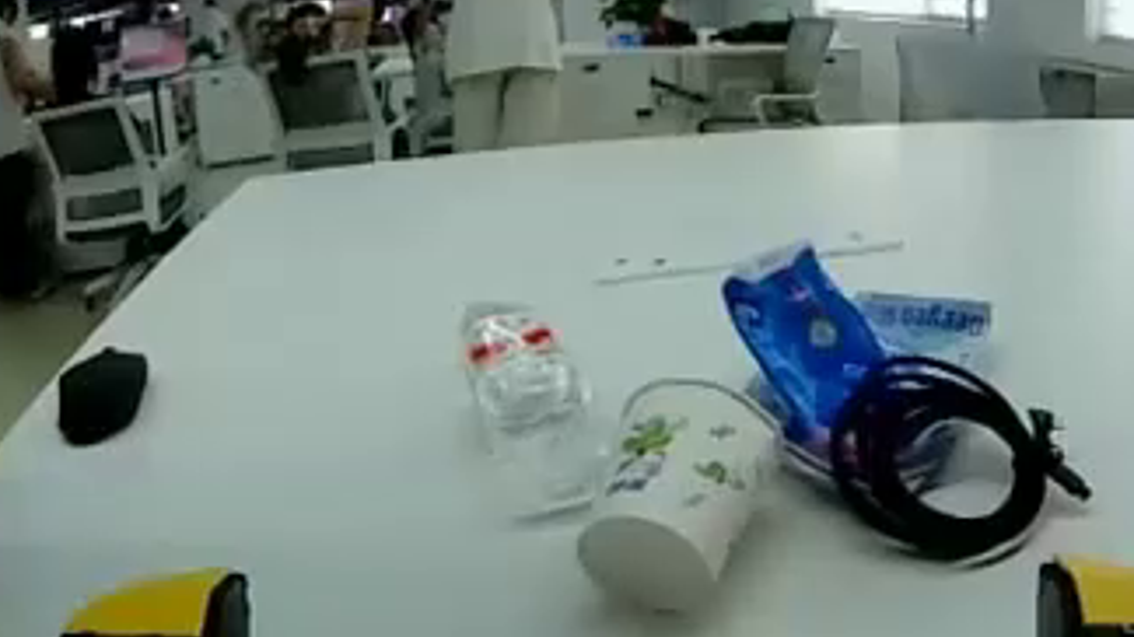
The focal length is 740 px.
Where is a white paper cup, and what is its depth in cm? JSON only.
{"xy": [677, 495], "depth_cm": 25.6}
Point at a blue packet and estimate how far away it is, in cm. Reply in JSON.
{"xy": [813, 334], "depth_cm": 38.6}
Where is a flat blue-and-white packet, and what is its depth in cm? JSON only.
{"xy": [932, 320], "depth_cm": 46.6}
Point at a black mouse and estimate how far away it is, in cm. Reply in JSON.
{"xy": [103, 393], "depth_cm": 37.5}
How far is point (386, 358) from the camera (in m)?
0.479
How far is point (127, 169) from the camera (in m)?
2.142
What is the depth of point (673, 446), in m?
0.277
